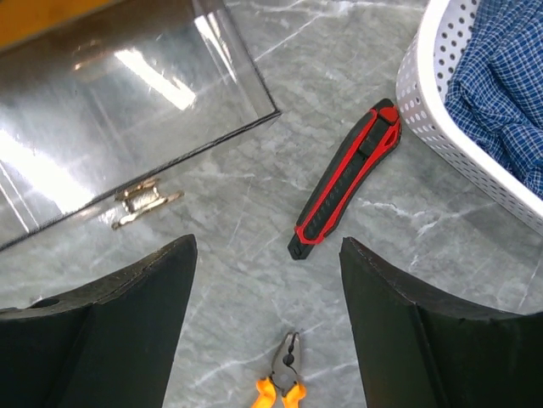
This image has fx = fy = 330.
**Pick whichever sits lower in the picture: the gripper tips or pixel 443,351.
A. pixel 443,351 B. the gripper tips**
A

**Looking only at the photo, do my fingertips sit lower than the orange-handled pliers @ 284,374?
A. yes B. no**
B

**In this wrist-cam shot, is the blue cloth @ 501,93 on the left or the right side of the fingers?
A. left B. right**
B

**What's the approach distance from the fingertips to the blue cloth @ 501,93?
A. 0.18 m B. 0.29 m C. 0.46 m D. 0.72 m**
A

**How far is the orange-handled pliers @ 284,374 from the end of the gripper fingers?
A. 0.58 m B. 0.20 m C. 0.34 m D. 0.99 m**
B

